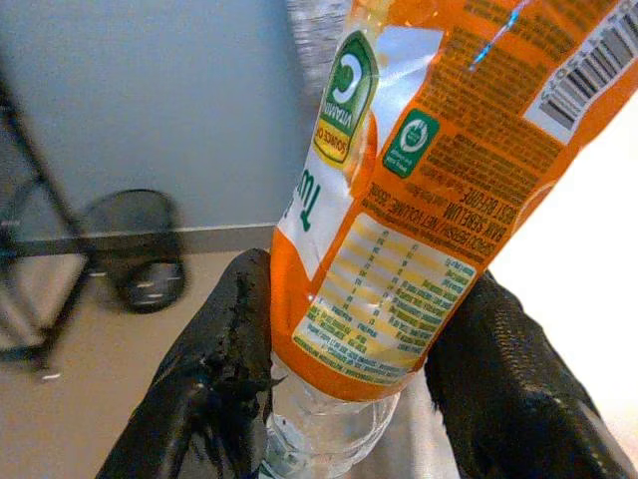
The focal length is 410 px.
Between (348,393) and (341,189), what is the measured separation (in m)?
0.037

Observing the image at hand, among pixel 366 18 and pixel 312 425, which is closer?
pixel 366 18

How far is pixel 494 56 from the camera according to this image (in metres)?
0.054

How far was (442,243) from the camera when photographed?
0.061 meters

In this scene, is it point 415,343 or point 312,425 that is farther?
point 312,425

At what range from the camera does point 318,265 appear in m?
0.067

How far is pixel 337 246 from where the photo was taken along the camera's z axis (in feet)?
0.210

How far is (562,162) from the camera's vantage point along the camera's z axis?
2.34 inches

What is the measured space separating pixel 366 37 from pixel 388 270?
0.116ft

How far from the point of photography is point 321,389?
74 millimetres

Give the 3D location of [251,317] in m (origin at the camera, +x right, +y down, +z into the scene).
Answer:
(-0.011, 0.013, 0.067)

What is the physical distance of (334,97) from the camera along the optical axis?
65mm

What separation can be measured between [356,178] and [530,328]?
3.6 cm

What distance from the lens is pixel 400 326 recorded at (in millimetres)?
67

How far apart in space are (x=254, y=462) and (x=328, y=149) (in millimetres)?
51

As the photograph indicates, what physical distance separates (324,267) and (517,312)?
3.2cm

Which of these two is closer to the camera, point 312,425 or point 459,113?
point 459,113

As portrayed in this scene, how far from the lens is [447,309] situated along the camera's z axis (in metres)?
0.067

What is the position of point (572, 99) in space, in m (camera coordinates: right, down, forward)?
(0.035, -0.019, 0.057)

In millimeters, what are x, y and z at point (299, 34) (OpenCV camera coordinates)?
(-41, -398, 793)
